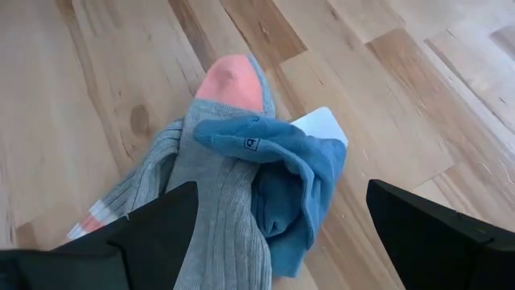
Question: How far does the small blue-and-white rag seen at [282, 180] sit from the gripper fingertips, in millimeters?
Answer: About 48 millimeters straight-line.

